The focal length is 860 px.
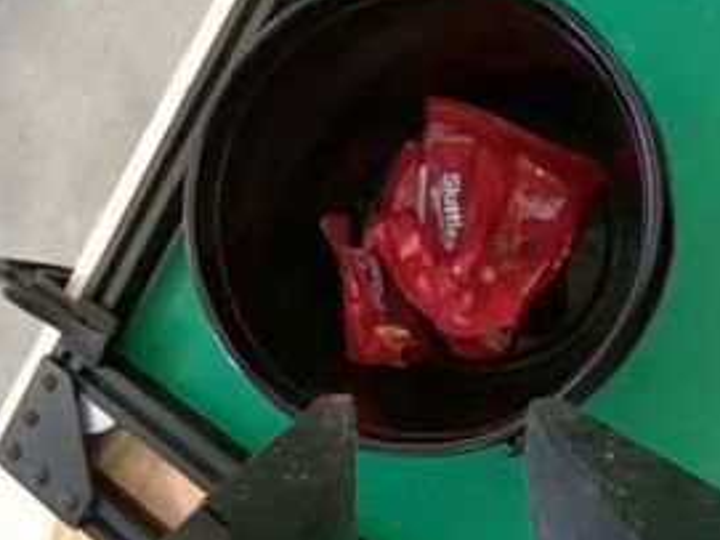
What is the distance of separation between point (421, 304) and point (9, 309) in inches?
51.79

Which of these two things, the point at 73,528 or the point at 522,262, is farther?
the point at 73,528

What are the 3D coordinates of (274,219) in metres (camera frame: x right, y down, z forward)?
(-0.031, -0.018, 0.313)

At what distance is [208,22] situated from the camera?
1.351ft

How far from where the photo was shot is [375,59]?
0.309 meters

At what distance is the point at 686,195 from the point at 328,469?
287mm

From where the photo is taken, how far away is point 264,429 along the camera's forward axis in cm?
39.2

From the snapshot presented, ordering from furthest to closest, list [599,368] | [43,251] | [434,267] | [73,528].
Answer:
[43,251] → [73,528] → [434,267] → [599,368]

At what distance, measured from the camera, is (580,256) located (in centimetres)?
33.4

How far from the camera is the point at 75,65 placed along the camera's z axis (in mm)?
1463

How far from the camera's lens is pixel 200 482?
1.256 ft

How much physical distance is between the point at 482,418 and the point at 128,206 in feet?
0.729

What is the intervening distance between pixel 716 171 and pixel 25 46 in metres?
1.424

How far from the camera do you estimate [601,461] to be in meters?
0.085

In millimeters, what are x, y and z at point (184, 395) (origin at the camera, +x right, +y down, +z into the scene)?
(-83, 59, 406)

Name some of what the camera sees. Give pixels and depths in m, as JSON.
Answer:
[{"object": "black bowl", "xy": [306, 139], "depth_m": 0.320}]

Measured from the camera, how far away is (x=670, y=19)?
0.341 m

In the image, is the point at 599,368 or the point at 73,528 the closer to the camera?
the point at 599,368
